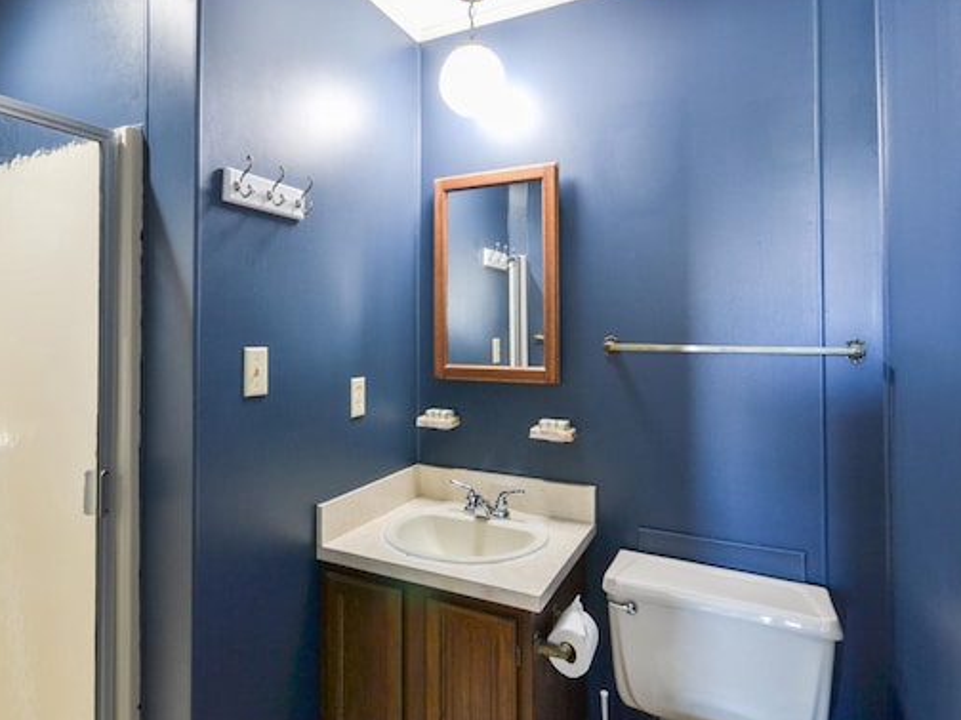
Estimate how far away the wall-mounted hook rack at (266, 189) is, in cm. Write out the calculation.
Endpoints: (220, 180), (311, 204)
Physical span ≈ 22.4 cm
Span in pixels = √((311 - 220)² + (204 - 180)²) = 94 px
Focal length ≈ 520 px
Distance from the camera = focal length · physical span / span in pixels = 520 · 22.4 / 94 = 123.9 cm
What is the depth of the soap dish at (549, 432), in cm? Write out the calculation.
Endpoints: (529, 429), (576, 433)
Physical span ≈ 14.4 cm
Span in pixels = √((576 - 529)² + (433 - 429)²) = 47 px
Distance from the camera = focal length · physical span / span in pixels = 520 · 14.4 / 47 = 159.3 cm
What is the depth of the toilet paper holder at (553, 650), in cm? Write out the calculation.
Endpoints: (535, 645), (576, 654)
Physical span ≈ 9.5 cm
Span in pixels = √((576 - 535)² + (654 - 645)²) = 42 px
Distance from the camera = focal length · physical span / span in pixels = 520 · 9.5 / 42 = 117.6 cm
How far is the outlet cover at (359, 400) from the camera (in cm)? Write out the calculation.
Endpoints: (358, 376), (358, 418)
Physical span ≈ 12.9 cm
Span in pixels = 418 - 376 = 42 px
Distance from the camera = focal length · physical span / span in pixels = 520 · 12.9 / 42 = 159.7 cm
